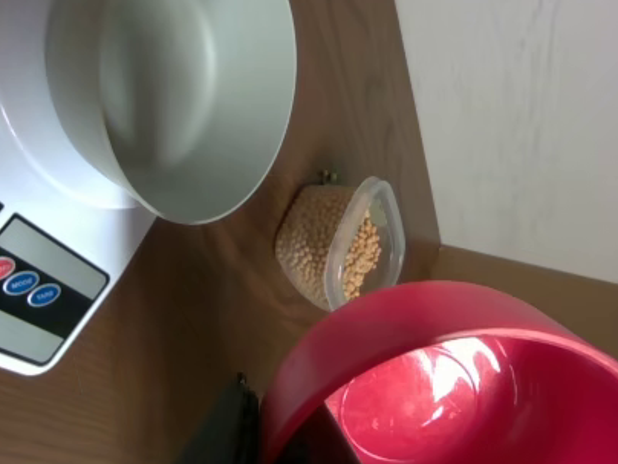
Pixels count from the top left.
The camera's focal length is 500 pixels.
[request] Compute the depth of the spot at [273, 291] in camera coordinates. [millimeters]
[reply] Around 467 mm.
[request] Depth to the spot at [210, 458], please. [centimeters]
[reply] Around 6.4 cm.
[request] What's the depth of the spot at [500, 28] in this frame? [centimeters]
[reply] Around 51.9 cm.
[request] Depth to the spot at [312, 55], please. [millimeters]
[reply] Around 419 mm.
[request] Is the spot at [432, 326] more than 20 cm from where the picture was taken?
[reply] No.
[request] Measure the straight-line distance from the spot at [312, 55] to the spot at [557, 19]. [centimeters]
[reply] Around 24.7 cm.
